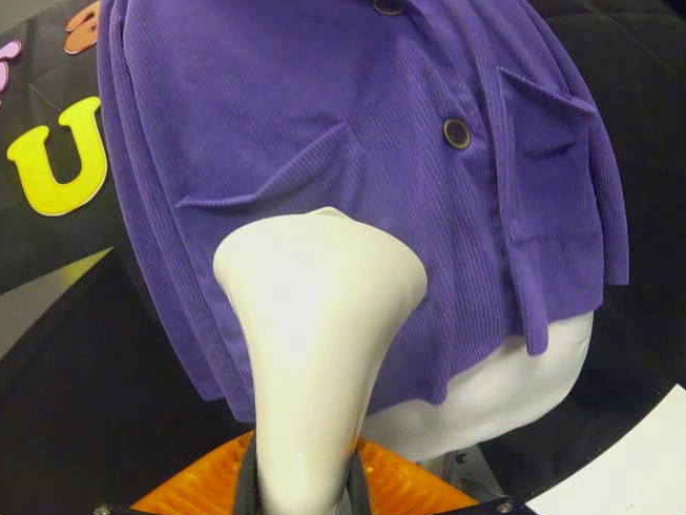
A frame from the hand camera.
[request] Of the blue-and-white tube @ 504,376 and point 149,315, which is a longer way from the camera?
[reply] not in the image
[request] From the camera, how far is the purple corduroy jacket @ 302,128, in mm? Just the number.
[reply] 205
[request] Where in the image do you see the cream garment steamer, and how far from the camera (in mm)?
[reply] 316,317, 122 mm
